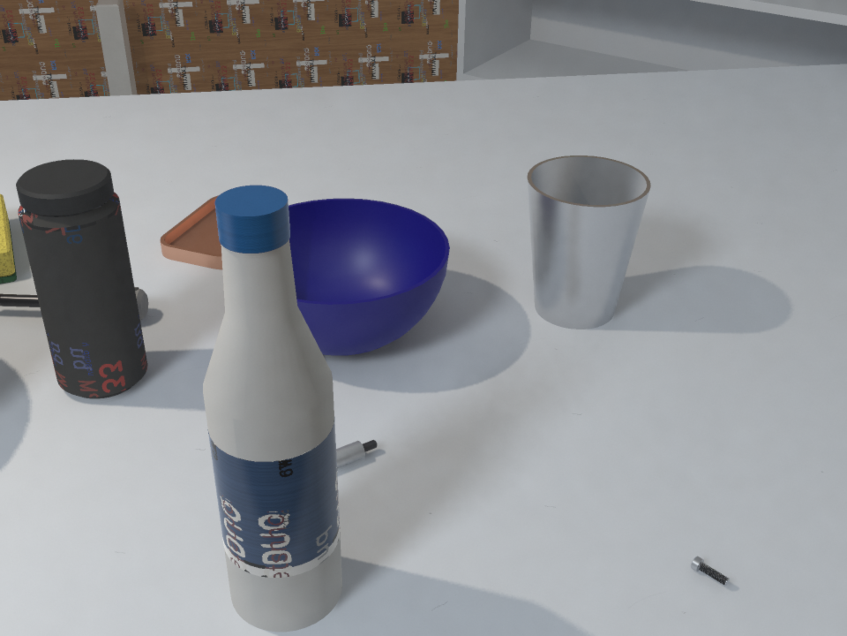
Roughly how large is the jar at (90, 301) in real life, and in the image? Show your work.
Real size ≈ 15.8 cm
Opposite edges: (58, 161), (112, 395)
Apparent size = √((112 − 58)² + (395 − 161)²) = 240 px
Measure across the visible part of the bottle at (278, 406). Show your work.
Real size ≈ 5.7 cm
Opposite edges: (206, 411), (332, 404)
Apparent size = √((332 − 206)² + (411 − 404)²) = 126 px
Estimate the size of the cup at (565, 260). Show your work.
Real size ≈ 13.2 cm
Opposite edges: (548, 322), (596, 156)
Apparent size = √((596 − 548)² + (322 − 156)²) = 173 px
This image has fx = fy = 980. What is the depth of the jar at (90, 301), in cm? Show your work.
Distance from the camera = focal length × real size / apparent size = 980 × 15.8 / 240 = 64.5 cm
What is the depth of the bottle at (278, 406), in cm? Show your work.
Distance from the camera = focal length × real size / apparent size = 980 × 5.7 / 126 = 44.3 cm
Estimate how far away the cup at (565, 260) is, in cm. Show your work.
Distance from the camera = focal length × real size / apparent size = 980 × 13.2 / 173 = 74.8 cm
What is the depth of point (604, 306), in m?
0.743
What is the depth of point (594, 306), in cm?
73.8
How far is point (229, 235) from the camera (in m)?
0.402
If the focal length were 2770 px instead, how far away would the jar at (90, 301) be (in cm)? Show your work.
Distance from the camera = focal length × real size / apparent size = 2770 × 15.8 / 240 = 182.4 cm
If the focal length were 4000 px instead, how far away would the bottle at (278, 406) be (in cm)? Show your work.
Distance from the camera = focal length × real size / apparent size = 4000 × 5.7 / 126 = 181.0 cm
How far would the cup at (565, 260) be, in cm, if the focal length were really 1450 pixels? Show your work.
Distance from the camera = focal length × real size / apparent size = 1450 × 13.2 / 173 = 110.6 cm
